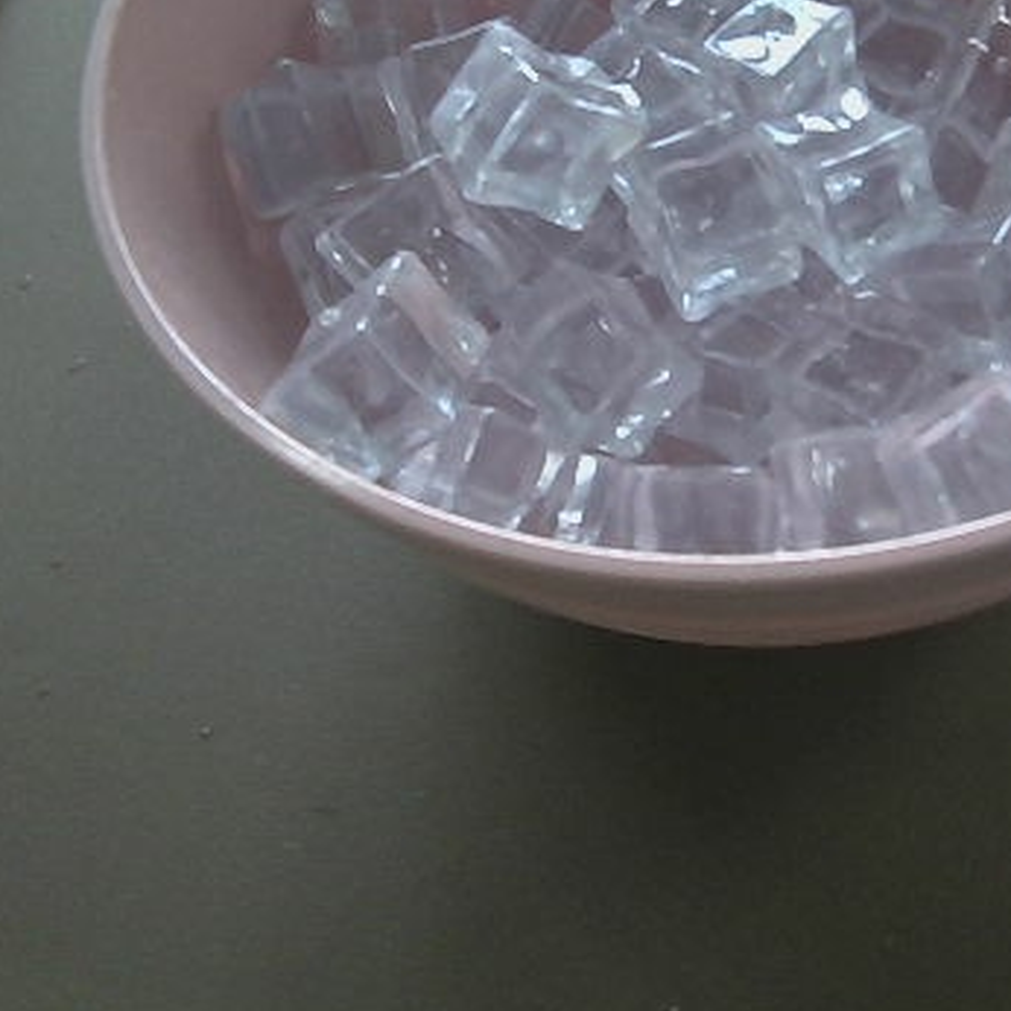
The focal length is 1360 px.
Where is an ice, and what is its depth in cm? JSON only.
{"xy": [536, 130], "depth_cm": 22.6}
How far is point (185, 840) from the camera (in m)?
0.24
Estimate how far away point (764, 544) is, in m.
0.18
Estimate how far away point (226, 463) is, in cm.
27.9
